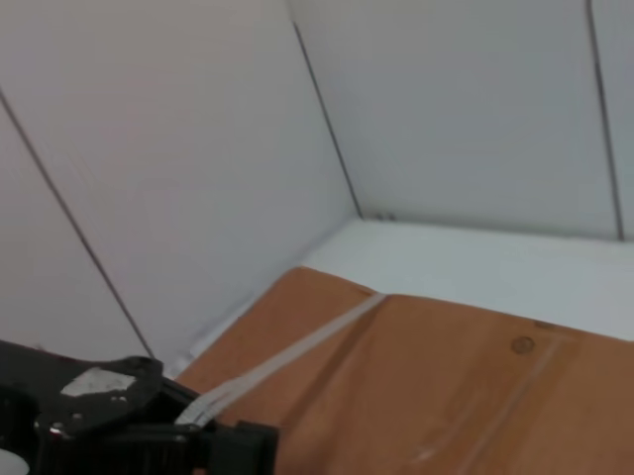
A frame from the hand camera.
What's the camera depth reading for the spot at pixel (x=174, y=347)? 835mm
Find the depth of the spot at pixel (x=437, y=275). 746mm
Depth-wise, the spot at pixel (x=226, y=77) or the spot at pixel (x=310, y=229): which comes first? the spot at pixel (x=226, y=77)
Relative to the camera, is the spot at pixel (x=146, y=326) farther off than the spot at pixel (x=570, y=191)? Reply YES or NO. YES
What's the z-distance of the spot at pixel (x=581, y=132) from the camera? 650mm
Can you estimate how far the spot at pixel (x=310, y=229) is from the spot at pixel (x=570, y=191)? 402mm
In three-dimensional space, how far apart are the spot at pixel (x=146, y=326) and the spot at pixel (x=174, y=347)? 52mm
